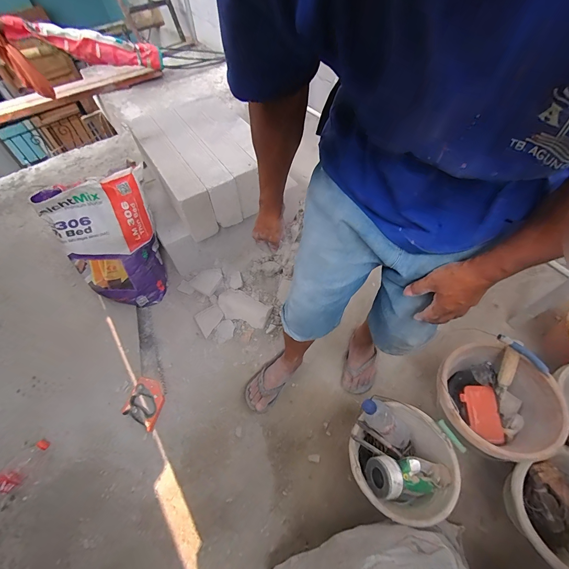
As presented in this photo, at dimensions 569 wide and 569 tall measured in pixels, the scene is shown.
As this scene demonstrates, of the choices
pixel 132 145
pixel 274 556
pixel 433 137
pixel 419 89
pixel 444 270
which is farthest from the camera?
pixel 132 145

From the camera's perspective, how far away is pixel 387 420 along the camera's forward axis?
2.413ft

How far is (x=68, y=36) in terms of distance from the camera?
5.883 ft

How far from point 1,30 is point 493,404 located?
289.7 cm

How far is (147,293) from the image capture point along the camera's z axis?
1.149 metres

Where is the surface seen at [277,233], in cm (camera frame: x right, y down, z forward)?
(-1.4, -10.5, 61.2)

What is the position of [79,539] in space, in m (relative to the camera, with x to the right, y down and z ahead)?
(-0.544, 0.674, 0.793)

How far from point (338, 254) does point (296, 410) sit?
2.032 feet

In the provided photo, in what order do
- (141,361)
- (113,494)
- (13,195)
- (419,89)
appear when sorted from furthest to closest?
(13,195) → (141,361) → (113,494) → (419,89)

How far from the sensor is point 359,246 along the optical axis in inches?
21.55

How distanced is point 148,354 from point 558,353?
4.647 feet

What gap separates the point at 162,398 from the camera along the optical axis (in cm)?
97.2

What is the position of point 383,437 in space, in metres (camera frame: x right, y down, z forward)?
(0.255, 0.396, 0.790)

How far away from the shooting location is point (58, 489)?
2.819ft

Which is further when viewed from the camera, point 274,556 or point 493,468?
point 493,468

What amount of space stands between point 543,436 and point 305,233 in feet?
2.516

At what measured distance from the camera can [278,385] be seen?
921 mm

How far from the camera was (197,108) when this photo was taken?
1.231 m

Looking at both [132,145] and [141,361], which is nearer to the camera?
[141,361]

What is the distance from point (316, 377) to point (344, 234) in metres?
0.652

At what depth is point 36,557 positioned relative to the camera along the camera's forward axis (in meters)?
0.773

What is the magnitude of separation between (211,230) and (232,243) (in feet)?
0.777

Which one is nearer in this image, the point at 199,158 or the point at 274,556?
the point at 274,556
